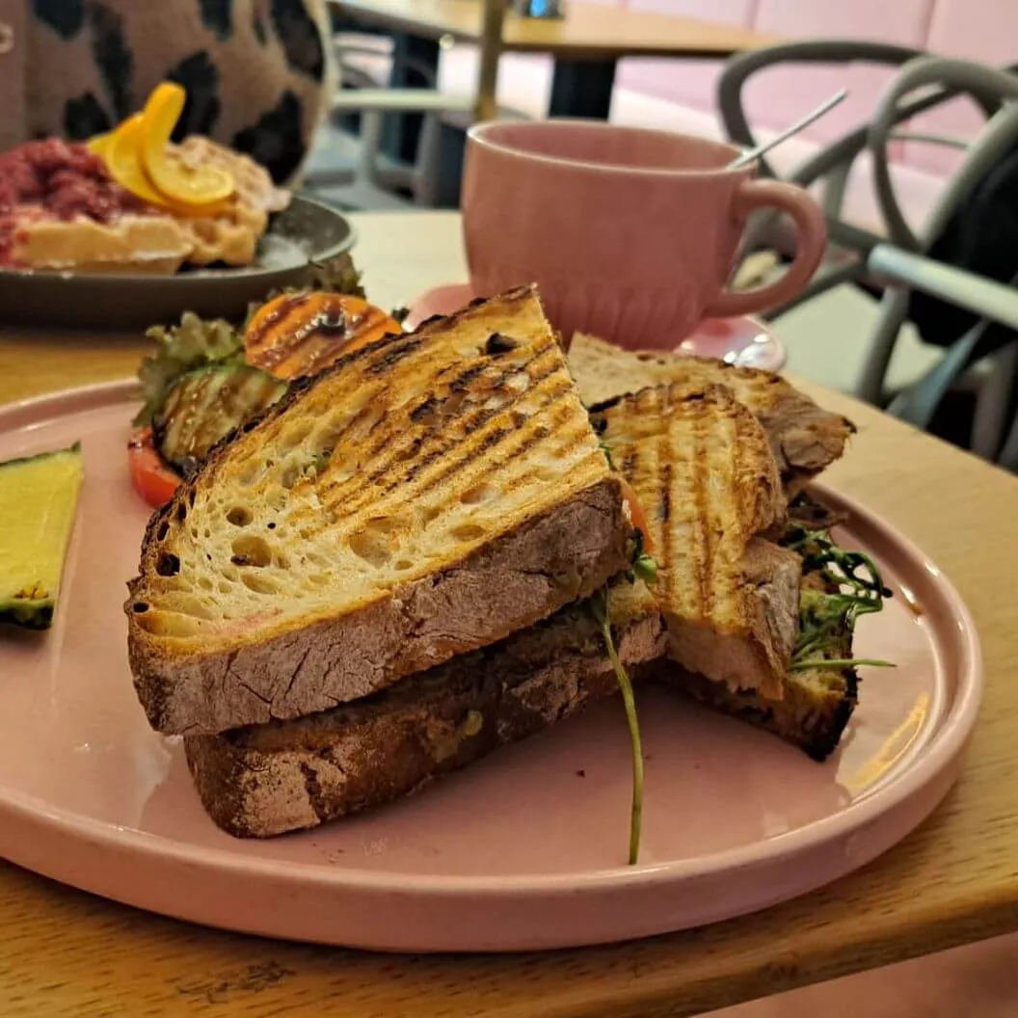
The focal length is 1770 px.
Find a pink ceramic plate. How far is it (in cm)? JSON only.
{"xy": [700, 344], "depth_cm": 69.2}
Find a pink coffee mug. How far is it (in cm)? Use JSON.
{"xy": [621, 227], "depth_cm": 61.7}
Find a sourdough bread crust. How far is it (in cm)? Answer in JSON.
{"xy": [388, 624], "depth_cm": 39.1}
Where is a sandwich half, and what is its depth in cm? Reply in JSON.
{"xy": [378, 524], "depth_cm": 42.4}
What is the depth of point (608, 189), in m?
0.611
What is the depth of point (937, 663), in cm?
47.4
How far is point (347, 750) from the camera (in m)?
0.385
